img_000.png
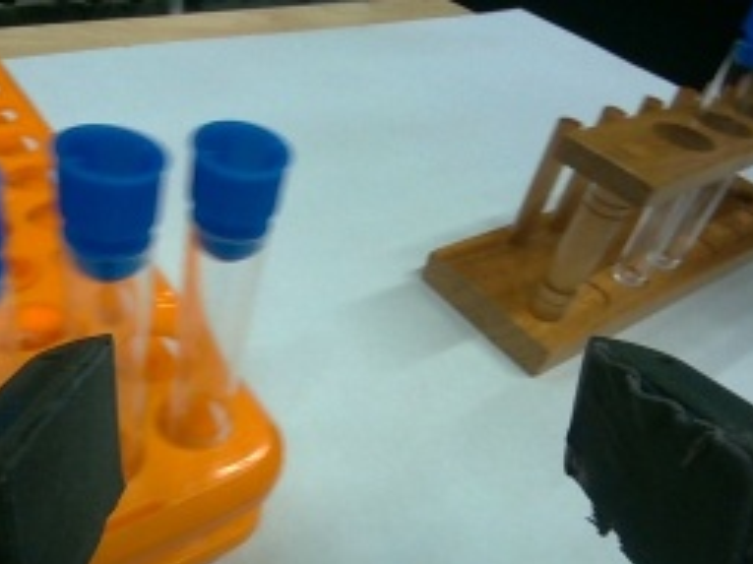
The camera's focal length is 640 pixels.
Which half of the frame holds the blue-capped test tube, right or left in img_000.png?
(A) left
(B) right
A
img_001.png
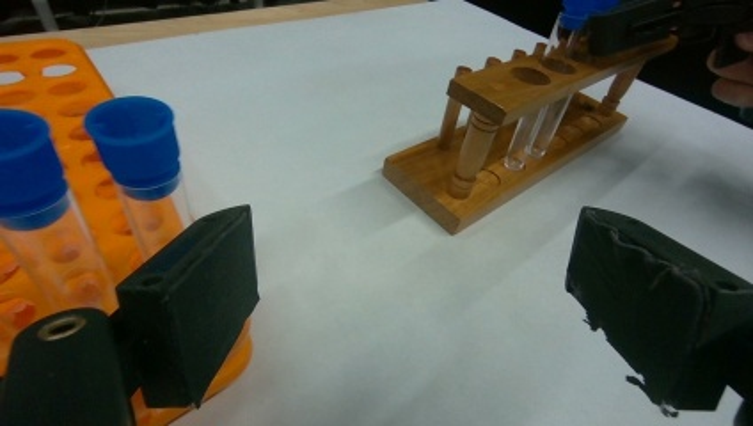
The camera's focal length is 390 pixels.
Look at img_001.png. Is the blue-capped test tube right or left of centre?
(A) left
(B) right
A
